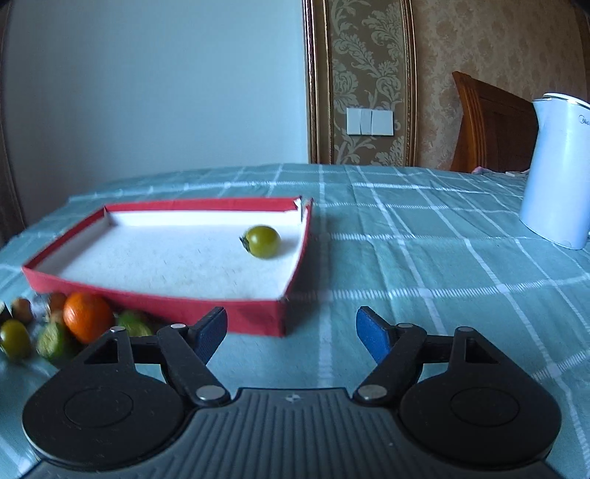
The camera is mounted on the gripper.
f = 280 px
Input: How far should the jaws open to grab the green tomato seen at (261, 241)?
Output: approx. 3.4 cm
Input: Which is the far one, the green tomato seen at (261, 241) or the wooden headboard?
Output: the wooden headboard
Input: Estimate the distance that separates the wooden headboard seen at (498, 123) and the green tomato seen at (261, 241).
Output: approx. 119.0 cm
